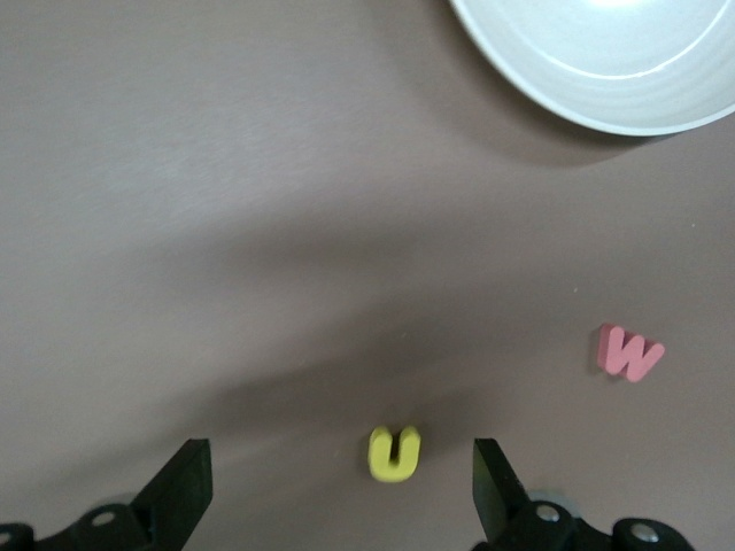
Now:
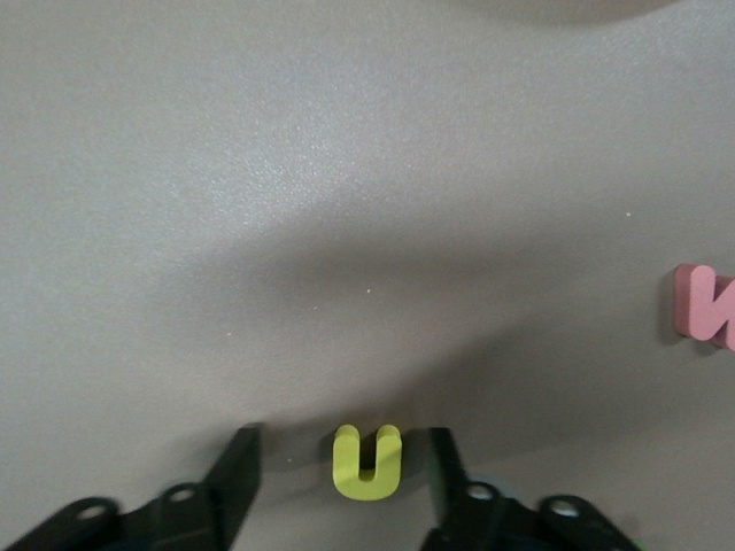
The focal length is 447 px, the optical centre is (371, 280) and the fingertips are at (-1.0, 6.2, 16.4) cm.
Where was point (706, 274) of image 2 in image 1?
[619, 332]
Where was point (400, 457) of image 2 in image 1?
[418, 451]
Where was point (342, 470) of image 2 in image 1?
[377, 459]
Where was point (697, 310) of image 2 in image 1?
[611, 355]
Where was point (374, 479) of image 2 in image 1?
[399, 467]
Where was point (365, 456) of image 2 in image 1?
[393, 450]
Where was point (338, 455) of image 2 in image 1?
[374, 448]
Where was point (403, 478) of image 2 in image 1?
[418, 466]
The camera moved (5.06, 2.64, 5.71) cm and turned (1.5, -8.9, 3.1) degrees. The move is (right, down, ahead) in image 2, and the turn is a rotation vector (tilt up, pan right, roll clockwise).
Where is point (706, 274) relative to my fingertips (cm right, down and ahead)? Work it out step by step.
Match in image 1: (619, 332)
Lens distortion: small
Corrected for the turn = (619, 332) rotated by (-1.5, 8.9, -3.1) degrees = (723, 333)
Parallax in y = 333 - 274 = 59 px
Pixels from centre = 333 - 280 = 53 px
Depth = (focal length × move down - pixels from centre × move ahead) / parallax = (447 × 2.64 - 53 × 5.71) / 59 = (1180.08 - 302.63) / 59 = 877.45 / 59 = 14.9 cm
Right of the camera ≈ 11.4 cm
Down from the camera ≈ -0.2 cm
From the fingertips = (right, down, depth) - fingertips = (11.4, -0.2, 14.9) - (-1.0, 6.2, 16.4) = (12.4, -6.4, -1.5) cm
Is that point where the fingertips would close? no
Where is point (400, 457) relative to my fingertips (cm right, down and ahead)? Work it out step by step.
Match in image 1: (418, 451)
Lens distortion: small
Corrected for the turn = (418, 451) rotated by (-1.5, 8.9, -3.1) degrees = (501, 465)
Parallax in x = 501 - 400 = 101 px
Pixels from centre = 501 - 371 = 130 px
Depth = (focal length × move right - pixels from centre × move ahead) / parallax = (447 × 5.06 - 130 × 5.71) / 101 = (2261.82 - 742.3) / 101 = 1519.52 / 101 = 15.0 cm
Right of the camera = (x - centre x) × depth / focal length = (400 - 371) × 15.0 / 447 = 1.0 cm
Down from the camera = (y - centre y) × depth / focal length = (457 - 280) × 15.0 / 447 = 5.9 cm
From the fingertips = (right, down, depth) - fingertips = (1.0, 5.9, 15.0) - (-1.0, 6.2, 16.4) = (2.0, -0.3, -1.4) cm
Is that point where the fingertips would close? maybe
